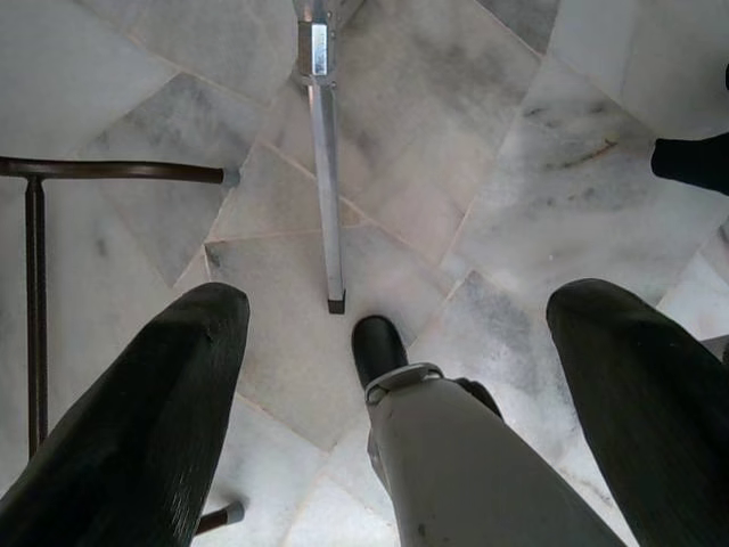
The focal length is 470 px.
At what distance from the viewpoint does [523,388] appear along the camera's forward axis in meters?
0.621

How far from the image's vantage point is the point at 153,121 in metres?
0.616

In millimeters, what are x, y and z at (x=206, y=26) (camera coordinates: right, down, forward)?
(-225, -339, 619)

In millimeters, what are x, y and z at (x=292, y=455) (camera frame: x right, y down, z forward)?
(-106, 242, 613)

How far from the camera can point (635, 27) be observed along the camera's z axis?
0.623m

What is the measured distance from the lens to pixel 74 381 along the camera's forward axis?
2.005ft

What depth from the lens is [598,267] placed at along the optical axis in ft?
2.044

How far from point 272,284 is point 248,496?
28.7 cm

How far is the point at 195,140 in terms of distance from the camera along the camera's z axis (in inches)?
24.29

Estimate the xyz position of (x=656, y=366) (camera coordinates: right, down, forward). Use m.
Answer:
(0.043, 0.014, 0.069)

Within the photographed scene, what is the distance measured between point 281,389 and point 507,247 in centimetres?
36.0

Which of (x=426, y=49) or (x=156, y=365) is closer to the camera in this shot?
(x=156, y=365)

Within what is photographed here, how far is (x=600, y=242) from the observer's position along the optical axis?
24.53 inches

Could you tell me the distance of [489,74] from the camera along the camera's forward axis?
0.623 m

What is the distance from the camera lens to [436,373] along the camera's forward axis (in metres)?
0.281

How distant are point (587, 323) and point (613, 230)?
0.613m

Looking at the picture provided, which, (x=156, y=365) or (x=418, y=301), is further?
(x=418, y=301)

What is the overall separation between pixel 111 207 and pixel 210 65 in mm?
236

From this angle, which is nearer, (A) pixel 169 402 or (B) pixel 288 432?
(A) pixel 169 402

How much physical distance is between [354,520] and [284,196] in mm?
446

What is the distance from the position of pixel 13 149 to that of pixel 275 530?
623 mm
